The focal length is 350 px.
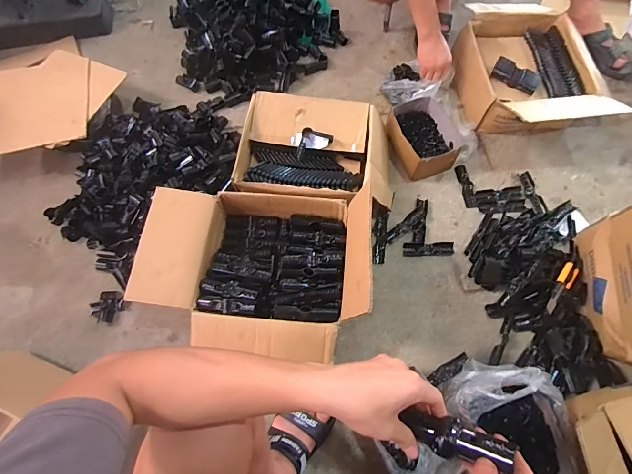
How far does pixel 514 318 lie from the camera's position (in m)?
0.83

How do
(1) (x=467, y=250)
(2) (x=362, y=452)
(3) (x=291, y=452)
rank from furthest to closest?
(1) (x=467, y=250) > (2) (x=362, y=452) > (3) (x=291, y=452)

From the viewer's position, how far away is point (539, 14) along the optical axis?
3.502 feet

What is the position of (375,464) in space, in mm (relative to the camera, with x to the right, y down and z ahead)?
(124, 474, 740)

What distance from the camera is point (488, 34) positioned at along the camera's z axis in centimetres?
107.7

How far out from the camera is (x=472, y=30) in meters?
1.03

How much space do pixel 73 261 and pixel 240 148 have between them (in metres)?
0.52

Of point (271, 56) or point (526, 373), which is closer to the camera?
point (526, 373)

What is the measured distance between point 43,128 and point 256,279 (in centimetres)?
70.0

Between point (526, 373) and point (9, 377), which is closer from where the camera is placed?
point (526, 373)

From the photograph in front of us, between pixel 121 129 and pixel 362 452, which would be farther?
pixel 121 129

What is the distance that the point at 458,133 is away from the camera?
3.213 ft

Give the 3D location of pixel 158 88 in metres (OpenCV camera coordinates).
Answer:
(-0.486, -0.456, 1.093)

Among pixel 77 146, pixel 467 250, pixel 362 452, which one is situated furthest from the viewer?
pixel 77 146

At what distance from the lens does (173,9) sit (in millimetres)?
1237

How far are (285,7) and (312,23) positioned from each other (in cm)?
10.4

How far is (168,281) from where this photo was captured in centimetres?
74.1

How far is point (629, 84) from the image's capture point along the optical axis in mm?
1099

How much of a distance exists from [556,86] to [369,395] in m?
1.06

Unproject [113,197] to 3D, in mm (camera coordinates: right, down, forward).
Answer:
(-511, -100, 893)

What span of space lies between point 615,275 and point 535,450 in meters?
0.40

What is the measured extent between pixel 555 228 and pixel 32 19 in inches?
66.91

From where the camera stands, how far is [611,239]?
775mm
